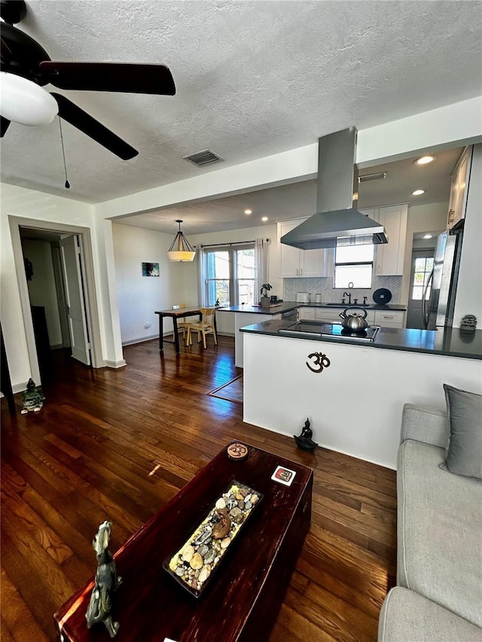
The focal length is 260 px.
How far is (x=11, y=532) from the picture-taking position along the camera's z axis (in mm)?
1508

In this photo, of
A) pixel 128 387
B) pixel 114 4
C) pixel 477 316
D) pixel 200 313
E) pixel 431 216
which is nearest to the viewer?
pixel 114 4

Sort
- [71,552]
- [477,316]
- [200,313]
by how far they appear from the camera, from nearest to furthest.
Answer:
[71,552], [477,316], [200,313]

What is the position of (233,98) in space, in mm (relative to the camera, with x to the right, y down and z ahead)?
(-51, -1423, 1650)

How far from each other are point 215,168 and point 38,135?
58.3 inches

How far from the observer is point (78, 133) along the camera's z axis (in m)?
2.00

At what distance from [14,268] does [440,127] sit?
14.5ft

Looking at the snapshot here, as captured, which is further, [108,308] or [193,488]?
[108,308]

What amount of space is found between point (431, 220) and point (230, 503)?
497cm

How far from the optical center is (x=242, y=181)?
260 cm

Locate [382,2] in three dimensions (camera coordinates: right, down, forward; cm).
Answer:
(60, -135, 109)

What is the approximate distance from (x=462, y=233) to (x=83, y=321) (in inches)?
196

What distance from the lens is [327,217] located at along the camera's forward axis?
7.06ft

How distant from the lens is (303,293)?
17.5 feet

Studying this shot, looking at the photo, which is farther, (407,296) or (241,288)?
(241,288)

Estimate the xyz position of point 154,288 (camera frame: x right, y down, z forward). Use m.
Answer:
(-2.12, -0.79, 6.29)

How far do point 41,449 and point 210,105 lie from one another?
301 cm

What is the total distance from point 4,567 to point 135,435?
1139 millimetres

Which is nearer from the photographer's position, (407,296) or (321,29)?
(321,29)

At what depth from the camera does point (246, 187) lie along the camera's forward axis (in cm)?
260

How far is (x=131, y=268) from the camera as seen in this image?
573cm

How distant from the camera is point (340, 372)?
212cm

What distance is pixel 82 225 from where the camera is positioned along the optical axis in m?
3.89
